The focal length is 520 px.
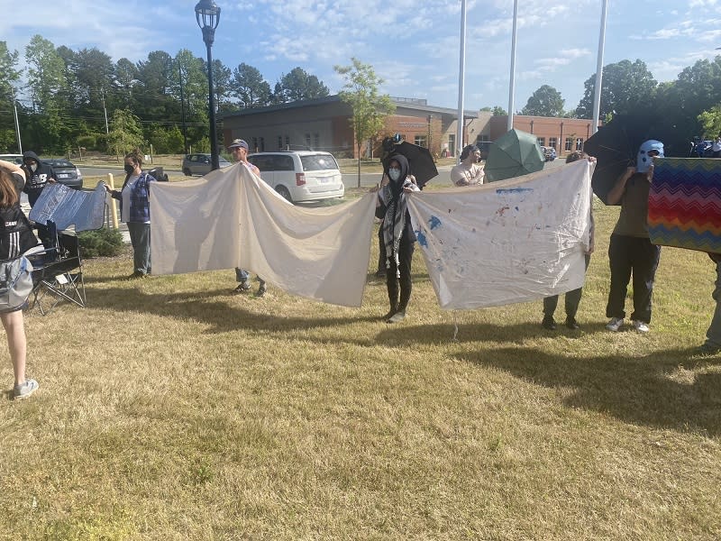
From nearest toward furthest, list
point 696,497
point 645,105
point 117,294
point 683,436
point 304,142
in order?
point 696,497
point 683,436
point 645,105
point 117,294
point 304,142

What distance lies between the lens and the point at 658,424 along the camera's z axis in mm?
3639

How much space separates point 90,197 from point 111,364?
13.6 feet

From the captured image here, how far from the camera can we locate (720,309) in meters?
4.71

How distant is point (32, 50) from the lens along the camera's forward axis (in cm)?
6344

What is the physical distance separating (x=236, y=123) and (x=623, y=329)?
65.7 meters

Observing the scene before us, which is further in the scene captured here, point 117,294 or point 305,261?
point 117,294

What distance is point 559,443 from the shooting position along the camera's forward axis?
3.39 m

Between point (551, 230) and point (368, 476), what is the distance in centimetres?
316

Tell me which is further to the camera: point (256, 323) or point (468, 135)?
point (468, 135)

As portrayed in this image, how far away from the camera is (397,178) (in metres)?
5.50

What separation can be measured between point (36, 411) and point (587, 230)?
5085 millimetres

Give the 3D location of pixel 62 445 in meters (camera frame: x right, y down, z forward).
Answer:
(-1.95, 1.15, 3.38)

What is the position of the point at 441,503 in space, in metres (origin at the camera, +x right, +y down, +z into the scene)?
(0.44, 1.28, 2.83)

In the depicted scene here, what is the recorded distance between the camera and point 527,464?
3158 mm

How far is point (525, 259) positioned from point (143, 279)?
223 inches

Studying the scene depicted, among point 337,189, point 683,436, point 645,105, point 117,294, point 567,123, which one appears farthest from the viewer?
point 567,123

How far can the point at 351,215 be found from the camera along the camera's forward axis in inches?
217

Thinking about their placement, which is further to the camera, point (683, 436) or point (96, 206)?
point (96, 206)

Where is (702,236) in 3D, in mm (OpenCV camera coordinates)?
(2952, -292, 4449)

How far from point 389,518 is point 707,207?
3.72 metres

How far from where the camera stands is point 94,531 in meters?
2.60

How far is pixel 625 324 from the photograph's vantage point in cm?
571
